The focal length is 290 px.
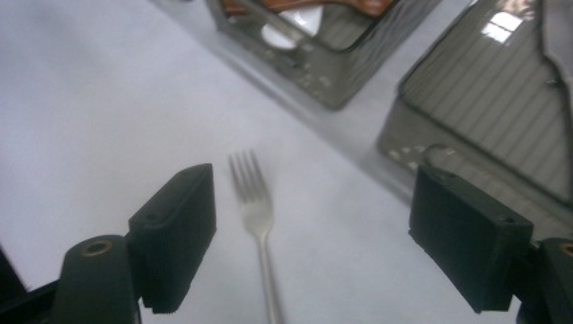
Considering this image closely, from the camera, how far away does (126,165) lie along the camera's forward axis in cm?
24.7

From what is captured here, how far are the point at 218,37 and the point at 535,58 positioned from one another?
272mm

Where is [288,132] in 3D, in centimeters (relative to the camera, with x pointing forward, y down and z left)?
(24.1, -2.3, -0.2)

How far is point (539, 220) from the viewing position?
20.0 cm

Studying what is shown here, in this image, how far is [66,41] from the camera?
0.296 metres

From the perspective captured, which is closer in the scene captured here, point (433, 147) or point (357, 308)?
point (433, 147)

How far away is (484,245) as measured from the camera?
0.226 feet

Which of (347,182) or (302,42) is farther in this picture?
(347,182)

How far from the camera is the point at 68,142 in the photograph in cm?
26.0

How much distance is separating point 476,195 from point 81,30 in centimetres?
36.9

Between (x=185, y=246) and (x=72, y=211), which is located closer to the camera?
(x=185, y=246)

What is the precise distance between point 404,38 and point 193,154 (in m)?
0.202

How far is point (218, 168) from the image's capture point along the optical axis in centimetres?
23.8

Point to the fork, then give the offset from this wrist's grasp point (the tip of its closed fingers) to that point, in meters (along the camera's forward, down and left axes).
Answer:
[257, 216], offset (0.110, 0.035, 0.030)

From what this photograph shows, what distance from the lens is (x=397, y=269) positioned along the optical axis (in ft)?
0.663

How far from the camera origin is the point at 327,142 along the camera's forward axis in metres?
0.235

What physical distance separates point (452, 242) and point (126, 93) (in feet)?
0.927

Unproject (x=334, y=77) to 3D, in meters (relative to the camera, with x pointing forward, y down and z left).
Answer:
(0.193, -0.055, -0.032)
